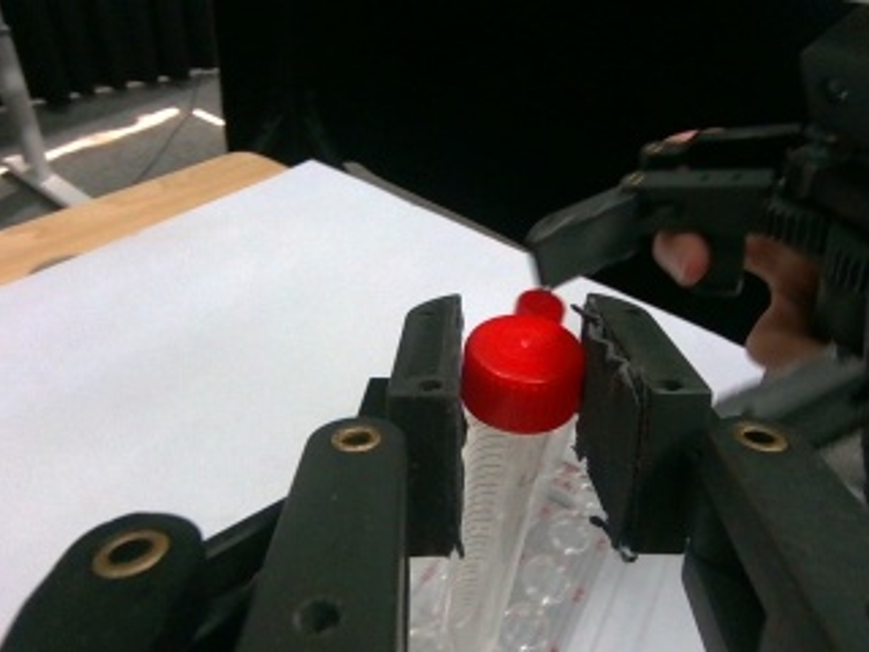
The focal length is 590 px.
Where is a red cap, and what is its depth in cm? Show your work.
Position in the image: (525, 351)
Edges: (522, 316), (522, 433)
Size in the image = 433 − 316 = 117 px
Physical size ≈ 1.9 cm
Depth = focal length × physical size ÷ size in the image = 590 × 1.9 ÷ 117 = 9.6 cm
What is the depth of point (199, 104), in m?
2.156
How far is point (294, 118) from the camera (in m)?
1.471
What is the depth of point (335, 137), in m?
1.452
